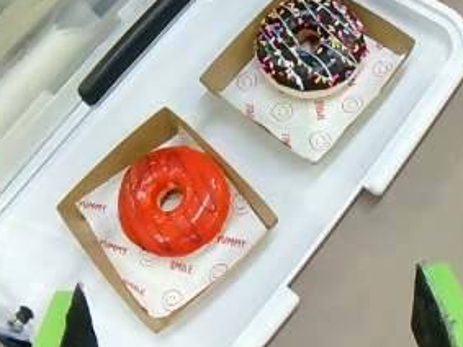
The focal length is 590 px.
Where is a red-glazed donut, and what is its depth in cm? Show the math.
Position in the image: (175, 231)
Opposite edges: (118, 201), (229, 201)
Apparent size = 229 − 118 = 111 px
Physical size ≈ 9.1 cm
Depth = focal length × physical size ÷ apparent size = 590 × 9.1 ÷ 111 = 48.4 cm
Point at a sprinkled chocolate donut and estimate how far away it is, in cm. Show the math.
Position in the image: (310, 46)
Opposite edges: (274, 81), (346, 9)
Apparent size = √((346 − 274)² + (81 − 9)²) = 102 px
Physical size ≈ 8.8 cm
Depth = focal length × physical size ÷ apparent size = 590 × 8.8 ÷ 102 = 50.9 cm
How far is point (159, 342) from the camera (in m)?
0.443
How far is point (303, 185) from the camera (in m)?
0.477
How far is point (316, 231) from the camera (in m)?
0.454
